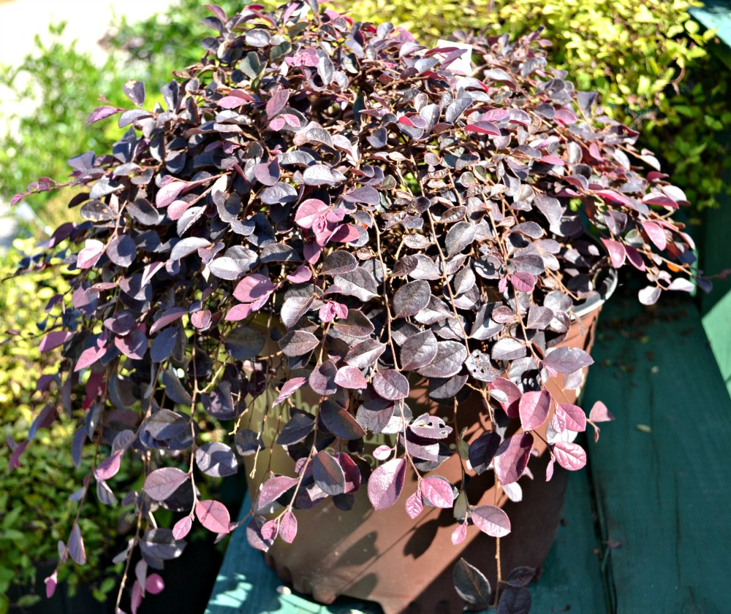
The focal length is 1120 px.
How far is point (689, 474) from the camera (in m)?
1.099
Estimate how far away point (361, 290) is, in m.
0.798
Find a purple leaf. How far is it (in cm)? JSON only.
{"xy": [387, 483], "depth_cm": 77.5}
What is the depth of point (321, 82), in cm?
89.4
